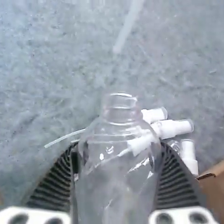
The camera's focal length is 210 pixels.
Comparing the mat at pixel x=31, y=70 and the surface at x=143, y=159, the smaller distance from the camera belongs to the surface at x=143, y=159.
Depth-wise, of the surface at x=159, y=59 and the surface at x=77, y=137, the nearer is the surface at x=77, y=137.
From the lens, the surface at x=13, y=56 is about 0.293 meters away.
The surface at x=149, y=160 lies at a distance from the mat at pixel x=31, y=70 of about 0.222 meters.
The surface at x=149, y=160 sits 0.120 meters from the camera.
